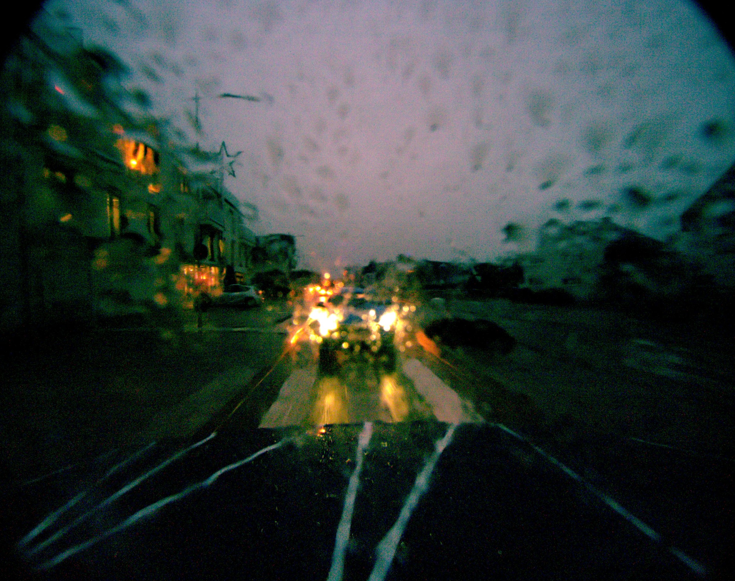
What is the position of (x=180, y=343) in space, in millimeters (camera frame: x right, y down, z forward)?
(-5199, 1378, 7109)

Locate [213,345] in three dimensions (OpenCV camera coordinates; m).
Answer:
(-4.19, 1.40, 6.97)

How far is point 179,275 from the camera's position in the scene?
1657cm

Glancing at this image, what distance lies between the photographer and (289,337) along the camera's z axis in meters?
8.23

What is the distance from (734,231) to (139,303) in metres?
38.9

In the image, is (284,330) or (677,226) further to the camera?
(677,226)

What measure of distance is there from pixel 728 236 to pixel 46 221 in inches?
1538

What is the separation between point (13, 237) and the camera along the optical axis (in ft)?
25.5

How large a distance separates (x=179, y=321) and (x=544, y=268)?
3802 cm

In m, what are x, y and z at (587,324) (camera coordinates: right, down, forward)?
(8.21, 1.15, 9.70)

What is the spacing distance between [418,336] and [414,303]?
14.3 m

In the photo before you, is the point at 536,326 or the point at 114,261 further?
the point at 114,261

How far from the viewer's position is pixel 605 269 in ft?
87.9

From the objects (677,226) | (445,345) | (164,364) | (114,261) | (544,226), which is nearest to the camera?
(164,364)

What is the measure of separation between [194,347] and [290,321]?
5125 mm

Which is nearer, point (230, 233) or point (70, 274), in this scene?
point (70, 274)

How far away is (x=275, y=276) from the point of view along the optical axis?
1657 inches

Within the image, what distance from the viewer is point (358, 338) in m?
5.59

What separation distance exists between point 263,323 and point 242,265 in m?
21.6

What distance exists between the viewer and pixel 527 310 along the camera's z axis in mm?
14548

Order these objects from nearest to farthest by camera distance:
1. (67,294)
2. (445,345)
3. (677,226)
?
(445,345) < (67,294) < (677,226)

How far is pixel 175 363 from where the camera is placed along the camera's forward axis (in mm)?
5418

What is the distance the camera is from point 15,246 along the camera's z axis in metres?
7.78
